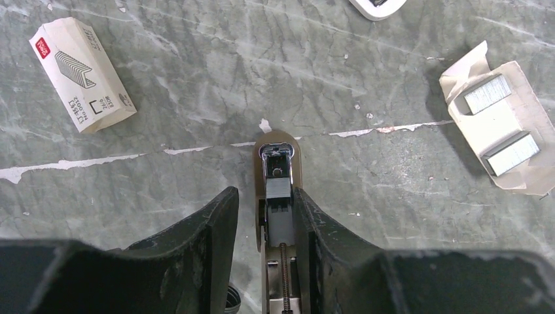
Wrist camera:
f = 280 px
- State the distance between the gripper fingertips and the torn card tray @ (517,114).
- The gap is 0.146 metres.
